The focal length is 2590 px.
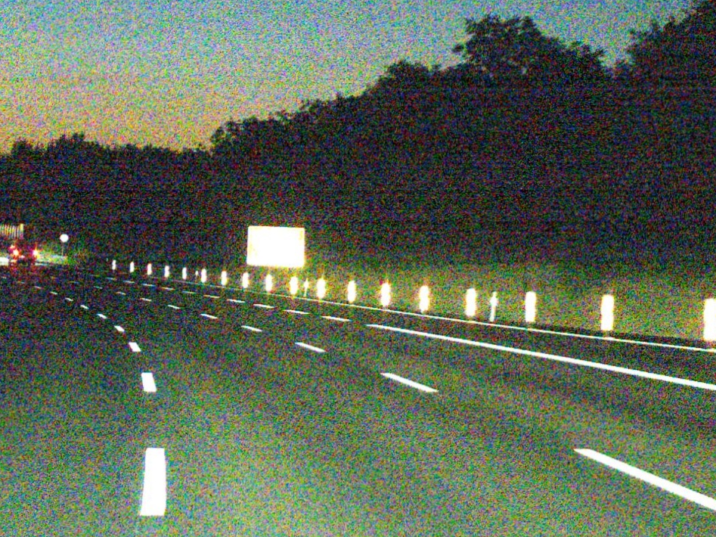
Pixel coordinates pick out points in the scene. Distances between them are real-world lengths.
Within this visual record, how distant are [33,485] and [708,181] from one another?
2228 inches

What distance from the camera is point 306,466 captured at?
20.8m

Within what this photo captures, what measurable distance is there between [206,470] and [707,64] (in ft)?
196

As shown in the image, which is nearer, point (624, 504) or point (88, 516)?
point (88, 516)

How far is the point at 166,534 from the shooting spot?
50.3 ft

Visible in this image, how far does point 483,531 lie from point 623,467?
5447 millimetres

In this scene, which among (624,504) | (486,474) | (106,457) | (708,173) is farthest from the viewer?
(708,173)

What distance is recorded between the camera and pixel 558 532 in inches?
618

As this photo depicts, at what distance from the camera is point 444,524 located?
52.9 ft

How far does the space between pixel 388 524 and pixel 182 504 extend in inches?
66.7

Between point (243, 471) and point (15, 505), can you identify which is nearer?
point (15, 505)

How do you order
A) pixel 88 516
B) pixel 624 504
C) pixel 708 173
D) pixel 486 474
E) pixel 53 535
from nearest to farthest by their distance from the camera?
pixel 53 535, pixel 88 516, pixel 624 504, pixel 486 474, pixel 708 173

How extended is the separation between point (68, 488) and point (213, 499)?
3.92ft

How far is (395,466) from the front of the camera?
68.7ft

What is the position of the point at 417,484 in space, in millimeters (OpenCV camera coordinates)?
(438, 1577, 19070)

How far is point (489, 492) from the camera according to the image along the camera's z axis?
731 inches

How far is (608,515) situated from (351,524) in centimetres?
186

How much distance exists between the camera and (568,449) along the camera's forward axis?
23.1 m

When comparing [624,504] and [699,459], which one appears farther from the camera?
[699,459]

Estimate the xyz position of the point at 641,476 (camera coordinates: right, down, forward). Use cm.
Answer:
(220, 160, 2019)

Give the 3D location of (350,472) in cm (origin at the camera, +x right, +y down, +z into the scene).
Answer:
(-6, 159, 2029)

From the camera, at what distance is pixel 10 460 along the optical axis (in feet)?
69.8

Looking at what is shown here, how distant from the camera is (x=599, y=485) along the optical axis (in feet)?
62.9
